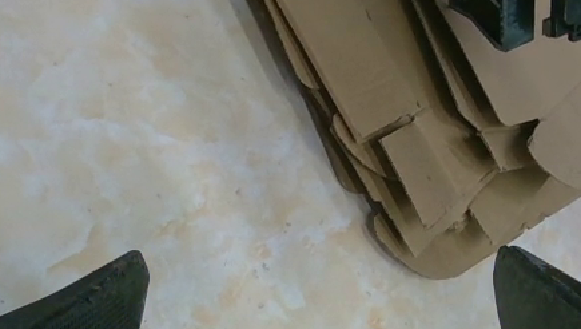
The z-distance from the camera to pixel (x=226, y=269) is 269 millimetres.
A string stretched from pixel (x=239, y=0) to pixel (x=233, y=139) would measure 92 millimetres.
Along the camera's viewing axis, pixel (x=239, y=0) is 341 millimetres out.
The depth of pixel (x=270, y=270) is 283 millimetres.
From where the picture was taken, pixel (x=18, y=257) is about 221 millimetres away.
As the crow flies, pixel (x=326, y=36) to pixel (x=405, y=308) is 159 millimetres.
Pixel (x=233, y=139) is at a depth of 300 millimetres.
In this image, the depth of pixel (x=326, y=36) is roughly 316 millimetres.
